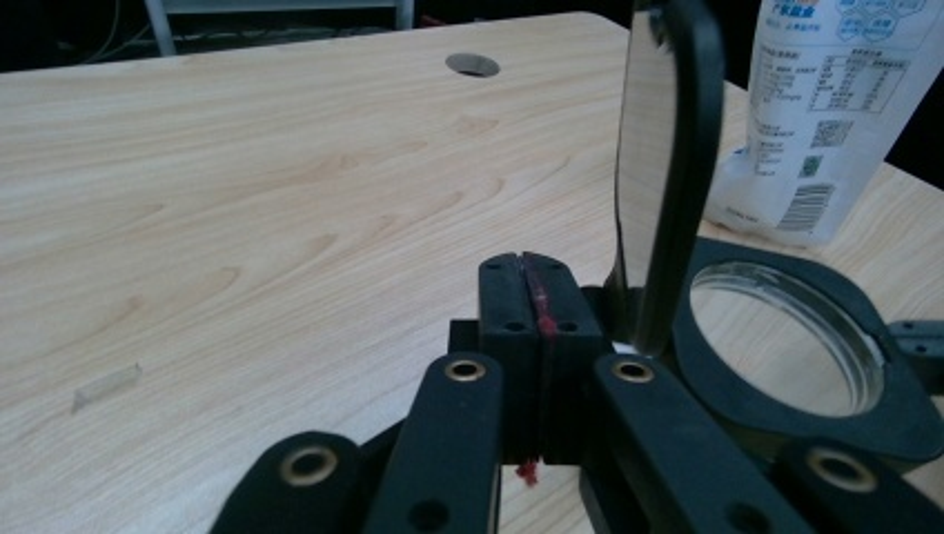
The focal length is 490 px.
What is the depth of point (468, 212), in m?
0.288
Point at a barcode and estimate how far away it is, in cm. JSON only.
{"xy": [811, 199], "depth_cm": 28.7}
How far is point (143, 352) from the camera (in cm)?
19.5
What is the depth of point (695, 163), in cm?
7.1
